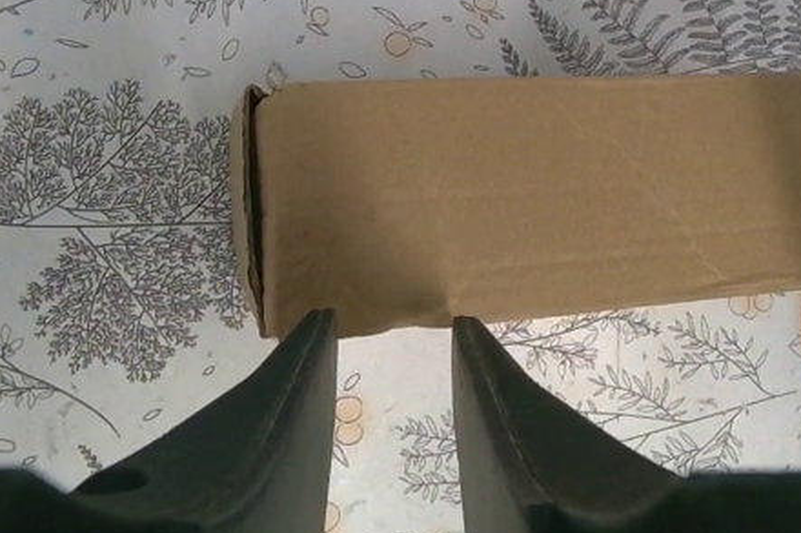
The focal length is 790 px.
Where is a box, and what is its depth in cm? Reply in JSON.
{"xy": [488, 197], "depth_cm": 16.4}
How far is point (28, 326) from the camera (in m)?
0.23
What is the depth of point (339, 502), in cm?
25.5
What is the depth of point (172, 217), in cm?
24.0
